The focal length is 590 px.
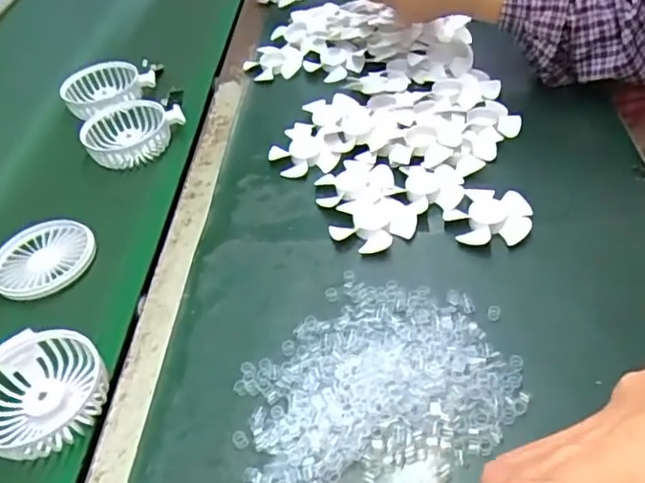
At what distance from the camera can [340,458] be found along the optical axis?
354 mm

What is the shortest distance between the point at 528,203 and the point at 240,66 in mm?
412

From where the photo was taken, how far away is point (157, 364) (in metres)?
0.438

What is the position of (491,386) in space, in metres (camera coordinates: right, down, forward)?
(0.109, 0.093, 0.373)

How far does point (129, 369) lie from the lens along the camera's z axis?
440 millimetres

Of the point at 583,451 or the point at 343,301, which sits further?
the point at 343,301

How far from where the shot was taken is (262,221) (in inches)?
20.99

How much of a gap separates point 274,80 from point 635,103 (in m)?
0.413

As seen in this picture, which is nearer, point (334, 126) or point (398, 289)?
point (398, 289)

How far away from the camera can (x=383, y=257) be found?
0.471 m

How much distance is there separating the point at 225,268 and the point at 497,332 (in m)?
0.226

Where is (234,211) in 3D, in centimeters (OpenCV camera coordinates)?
(-8.0, -2.8, 54.4)

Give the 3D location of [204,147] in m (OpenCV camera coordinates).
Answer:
(-0.122, -0.099, 0.626)

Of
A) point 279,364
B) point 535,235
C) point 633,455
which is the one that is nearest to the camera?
point 633,455

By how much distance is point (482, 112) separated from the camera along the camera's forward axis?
1.912 feet

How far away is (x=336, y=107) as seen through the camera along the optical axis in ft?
2.022

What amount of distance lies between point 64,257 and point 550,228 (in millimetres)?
422

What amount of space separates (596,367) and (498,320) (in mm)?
72

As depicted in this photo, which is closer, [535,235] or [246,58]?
[535,235]

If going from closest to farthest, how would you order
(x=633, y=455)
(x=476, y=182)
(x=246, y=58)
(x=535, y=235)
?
(x=633, y=455) < (x=535, y=235) < (x=476, y=182) < (x=246, y=58)

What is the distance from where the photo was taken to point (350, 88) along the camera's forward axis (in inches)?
25.28

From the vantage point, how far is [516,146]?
1.807 ft

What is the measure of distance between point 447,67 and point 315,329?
36.5 cm
